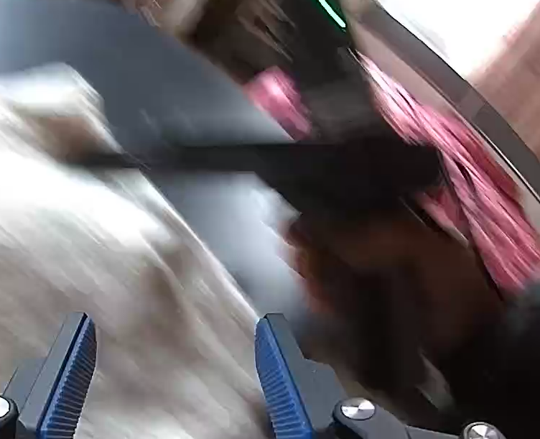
Guess how far the spot at (508,118) is from the lens. Answer in metres. Round it. About 2.7 m.
The spot at (98,36) and the spot at (351,218): which is further from the camera? Looks like the spot at (98,36).
Which is nearer to us in this shot, the spot at (384,237) or the spot at (253,57)? The closer one is the spot at (384,237).
Measure the straight-line distance from the spot at (385,57) to the spot at (508,118). Answer in metres. Round it. That's roughly 1.0 m.
Judging from the image, how far is the spot at (384,237) from the spot at (253,57)? Answer in metres. Round it. Best guess: 2.6 m.
Would you say the spot at (430,73) lies more than 1 m from where the camera is? (Y/N) Y
How far is the spot at (385,57) from me, looking through this camera? Answer in metres. Round it. The depth is 2.6 m.
